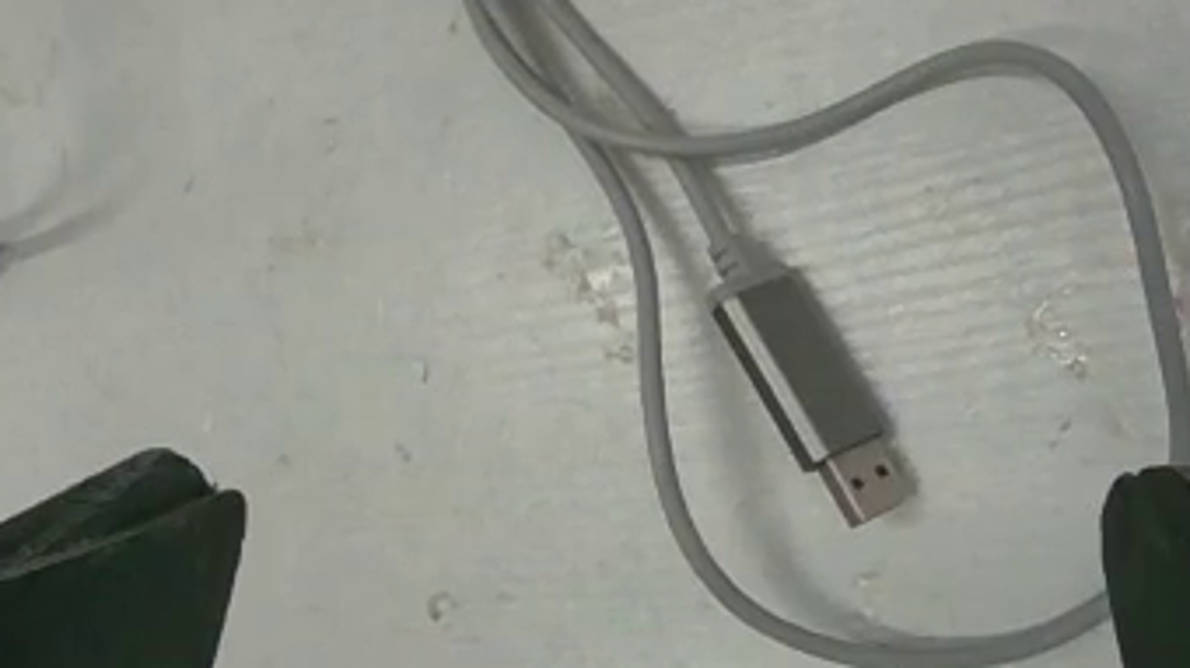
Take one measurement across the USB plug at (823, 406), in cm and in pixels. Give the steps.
Physical size ≈ 4.9 cm
Edge pixels: (741, 268), (886, 511)
Size in the image = √((886 - 741)² + (511 - 268)²) = 283 px
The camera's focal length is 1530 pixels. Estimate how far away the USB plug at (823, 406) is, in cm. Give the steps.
Distance from the camera = focal length · physical size / size in the image = 1530 · 4.9 / 283 = 26.5 cm
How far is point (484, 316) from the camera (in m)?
0.298
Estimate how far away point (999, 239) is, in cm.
26.1
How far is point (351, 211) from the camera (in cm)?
31.1
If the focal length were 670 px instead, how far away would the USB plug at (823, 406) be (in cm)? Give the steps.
Distance from the camera = focal length · physical size / size in the image = 670 · 4.9 / 283 = 11.6 cm
